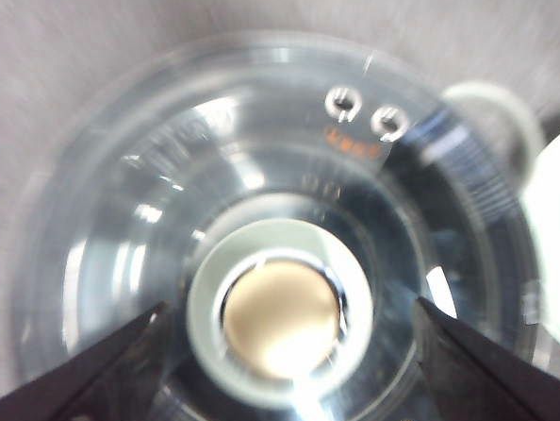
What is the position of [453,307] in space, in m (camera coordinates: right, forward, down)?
(0.104, 0.253, 0.058)

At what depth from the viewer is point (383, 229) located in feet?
0.97

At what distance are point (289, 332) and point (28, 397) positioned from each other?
79 millimetres

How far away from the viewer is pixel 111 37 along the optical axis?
358mm

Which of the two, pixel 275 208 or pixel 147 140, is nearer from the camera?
pixel 147 140

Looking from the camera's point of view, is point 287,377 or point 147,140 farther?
point 147,140

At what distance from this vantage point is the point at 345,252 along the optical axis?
0.16 m

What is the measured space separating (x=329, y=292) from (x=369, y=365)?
174 mm

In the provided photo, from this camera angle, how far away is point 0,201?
34.8 centimetres

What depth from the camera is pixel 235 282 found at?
5.60 inches

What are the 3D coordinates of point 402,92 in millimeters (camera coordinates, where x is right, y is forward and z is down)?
(56, 196, -55)

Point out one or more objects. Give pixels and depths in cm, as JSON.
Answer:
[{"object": "lid", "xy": [268, 238], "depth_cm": 15.2}, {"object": "knob", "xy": [279, 311], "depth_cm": 14.1}]

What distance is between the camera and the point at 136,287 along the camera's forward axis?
27.5 centimetres

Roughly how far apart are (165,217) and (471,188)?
0.18m

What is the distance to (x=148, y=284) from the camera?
0.931ft

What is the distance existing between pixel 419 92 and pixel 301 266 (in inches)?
4.29

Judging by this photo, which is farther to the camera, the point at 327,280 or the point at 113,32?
the point at 113,32

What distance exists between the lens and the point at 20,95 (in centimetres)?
35.4
